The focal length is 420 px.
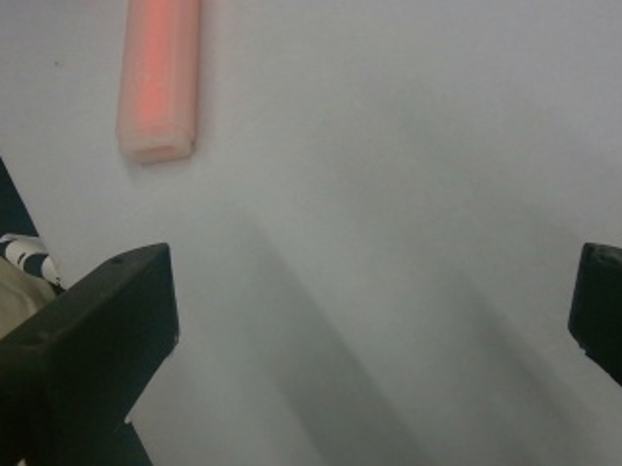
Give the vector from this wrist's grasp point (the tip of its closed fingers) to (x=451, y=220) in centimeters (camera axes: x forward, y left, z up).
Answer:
(1.6, -2.8, 1.0)

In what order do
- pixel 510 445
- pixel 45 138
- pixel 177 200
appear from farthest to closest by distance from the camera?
pixel 45 138 > pixel 177 200 > pixel 510 445

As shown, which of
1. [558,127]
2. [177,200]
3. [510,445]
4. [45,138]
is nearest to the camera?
[510,445]

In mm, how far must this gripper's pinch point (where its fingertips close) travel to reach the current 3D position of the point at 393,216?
26

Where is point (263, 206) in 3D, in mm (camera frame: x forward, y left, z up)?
(143, 16, 9)

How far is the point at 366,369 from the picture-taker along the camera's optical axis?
119 mm

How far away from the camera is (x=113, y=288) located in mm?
73

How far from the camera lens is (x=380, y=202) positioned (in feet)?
0.441

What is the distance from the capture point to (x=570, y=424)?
0.104m

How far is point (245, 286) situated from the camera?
13.5 centimetres

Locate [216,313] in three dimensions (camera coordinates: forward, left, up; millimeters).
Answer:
(134, 29, -25)

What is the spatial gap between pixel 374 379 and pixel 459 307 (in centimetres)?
3.2

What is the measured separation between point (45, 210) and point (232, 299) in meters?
0.083

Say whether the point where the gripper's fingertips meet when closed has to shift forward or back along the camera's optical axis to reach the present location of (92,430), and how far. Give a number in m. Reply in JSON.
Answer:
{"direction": "back", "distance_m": 0.045}

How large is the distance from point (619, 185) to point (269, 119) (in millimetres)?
115

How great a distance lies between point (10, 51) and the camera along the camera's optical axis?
0.635 ft

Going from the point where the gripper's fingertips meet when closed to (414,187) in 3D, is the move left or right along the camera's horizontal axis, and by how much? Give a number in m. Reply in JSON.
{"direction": "right", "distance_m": 0.018}

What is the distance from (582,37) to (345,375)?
137 millimetres

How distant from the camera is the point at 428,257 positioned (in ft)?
0.413

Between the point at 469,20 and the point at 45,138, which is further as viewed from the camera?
the point at 45,138

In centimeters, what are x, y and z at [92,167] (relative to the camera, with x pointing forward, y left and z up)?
(16.3, 8.2, 2.4)

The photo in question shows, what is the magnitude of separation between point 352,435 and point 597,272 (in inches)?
2.92

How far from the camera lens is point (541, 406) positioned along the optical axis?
0.107 metres

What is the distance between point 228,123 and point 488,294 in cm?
10.7

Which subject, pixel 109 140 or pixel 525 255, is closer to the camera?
pixel 525 255

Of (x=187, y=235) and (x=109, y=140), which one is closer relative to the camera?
(x=187, y=235)

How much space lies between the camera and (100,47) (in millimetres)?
183
